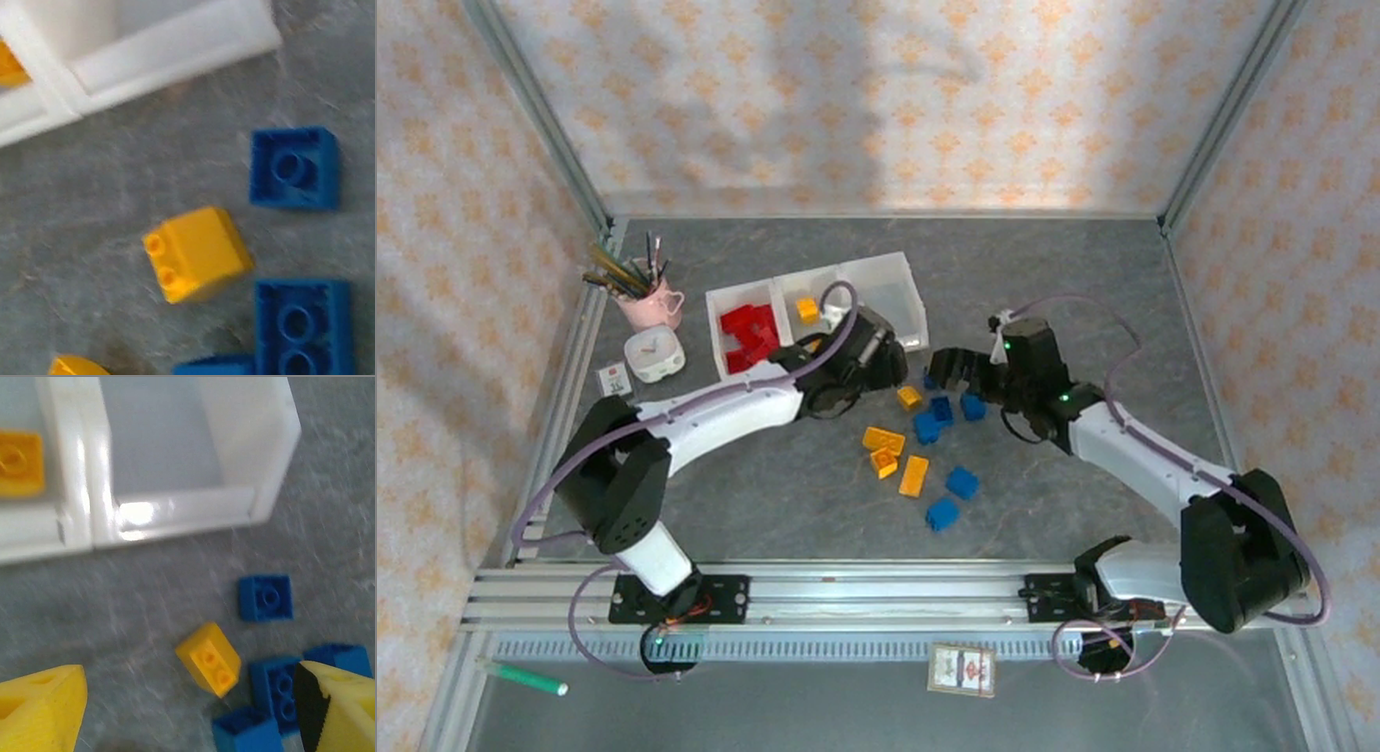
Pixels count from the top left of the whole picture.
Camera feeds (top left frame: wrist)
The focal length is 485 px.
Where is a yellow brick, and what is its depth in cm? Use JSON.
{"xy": [197, 253], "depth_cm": 20.9}
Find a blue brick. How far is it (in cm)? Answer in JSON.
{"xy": [302, 348], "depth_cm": 17.9}
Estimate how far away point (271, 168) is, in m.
0.211
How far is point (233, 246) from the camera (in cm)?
21.4
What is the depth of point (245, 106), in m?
0.242
